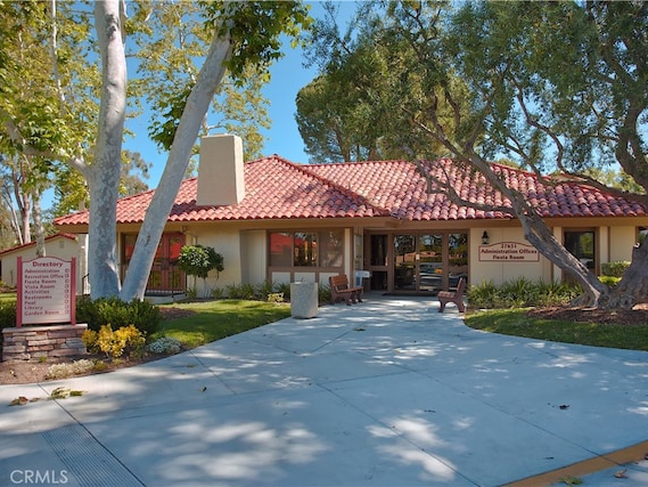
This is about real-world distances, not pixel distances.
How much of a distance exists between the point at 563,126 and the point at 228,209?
11300 mm

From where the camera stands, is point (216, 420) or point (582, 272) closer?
point (216, 420)

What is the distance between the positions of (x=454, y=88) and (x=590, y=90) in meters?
3.22

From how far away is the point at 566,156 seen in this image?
10.3 m

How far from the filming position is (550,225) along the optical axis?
15702 mm

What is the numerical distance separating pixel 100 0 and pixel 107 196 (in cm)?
402

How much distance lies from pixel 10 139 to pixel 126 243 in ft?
28.6

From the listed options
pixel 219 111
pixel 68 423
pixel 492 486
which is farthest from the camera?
pixel 219 111

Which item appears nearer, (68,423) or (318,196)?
(68,423)

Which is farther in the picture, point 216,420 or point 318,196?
point 318,196

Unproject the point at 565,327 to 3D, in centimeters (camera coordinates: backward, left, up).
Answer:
(-955, -484, -169)

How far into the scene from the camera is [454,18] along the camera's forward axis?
10510 millimetres

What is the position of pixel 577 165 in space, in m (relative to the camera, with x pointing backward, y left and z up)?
(-10.18, -5.42, 1.65)

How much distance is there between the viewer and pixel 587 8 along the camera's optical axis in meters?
9.91

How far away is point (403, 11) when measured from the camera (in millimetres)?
11379

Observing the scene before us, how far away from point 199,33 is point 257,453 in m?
19.2

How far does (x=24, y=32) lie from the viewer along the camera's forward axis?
603 inches

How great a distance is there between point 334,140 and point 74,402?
29306mm

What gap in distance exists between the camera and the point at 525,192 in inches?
656

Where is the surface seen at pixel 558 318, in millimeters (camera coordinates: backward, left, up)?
(-10507, -5166, -1656)

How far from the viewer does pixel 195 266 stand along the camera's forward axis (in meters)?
16.2

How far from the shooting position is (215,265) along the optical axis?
1669 centimetres

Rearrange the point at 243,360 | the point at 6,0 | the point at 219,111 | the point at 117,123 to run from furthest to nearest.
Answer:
the point at 219,111
the point at 6,0
the point at 117,123
the point at 243,360
